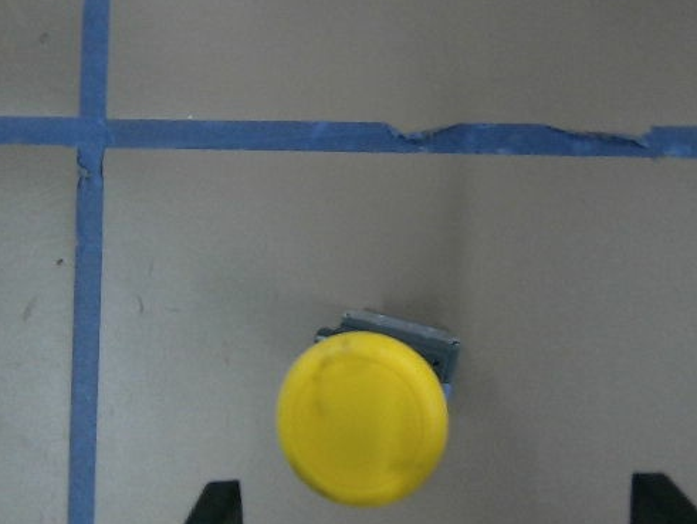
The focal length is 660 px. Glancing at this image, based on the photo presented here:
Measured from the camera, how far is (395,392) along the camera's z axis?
14.3 centimetres

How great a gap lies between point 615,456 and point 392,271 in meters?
0.093

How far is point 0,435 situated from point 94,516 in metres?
0.046

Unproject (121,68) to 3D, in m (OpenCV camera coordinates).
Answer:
(-0.079, -0.067, 0.234)

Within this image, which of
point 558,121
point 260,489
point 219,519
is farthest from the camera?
point 260,489

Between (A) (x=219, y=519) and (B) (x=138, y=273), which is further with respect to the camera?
(B) (x=138, y=273)

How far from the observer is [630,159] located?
0.203 m

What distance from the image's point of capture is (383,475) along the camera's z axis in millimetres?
144

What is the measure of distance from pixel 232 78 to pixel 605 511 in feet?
0.618

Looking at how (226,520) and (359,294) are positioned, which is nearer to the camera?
(226,520)

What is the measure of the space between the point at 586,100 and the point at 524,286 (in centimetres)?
6.2

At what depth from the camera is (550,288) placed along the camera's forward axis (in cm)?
20.9

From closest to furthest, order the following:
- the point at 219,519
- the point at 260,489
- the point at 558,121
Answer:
1. the point at 219,519
2. the point at 558,121
3. the point at 260,489

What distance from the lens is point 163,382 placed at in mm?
235

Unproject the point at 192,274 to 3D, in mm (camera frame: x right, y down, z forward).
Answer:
(-54, 4, 232)

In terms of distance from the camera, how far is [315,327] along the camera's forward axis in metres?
0.224

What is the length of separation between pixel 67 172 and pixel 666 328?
20.9 cm

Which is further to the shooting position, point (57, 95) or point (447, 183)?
point (57, 95)

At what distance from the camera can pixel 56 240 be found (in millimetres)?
241

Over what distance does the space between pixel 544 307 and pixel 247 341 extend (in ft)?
0.328

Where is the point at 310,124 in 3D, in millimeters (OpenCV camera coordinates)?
(-13, -46, 222)

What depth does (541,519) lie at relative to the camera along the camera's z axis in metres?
0.212

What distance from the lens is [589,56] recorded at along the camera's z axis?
8.04 inches
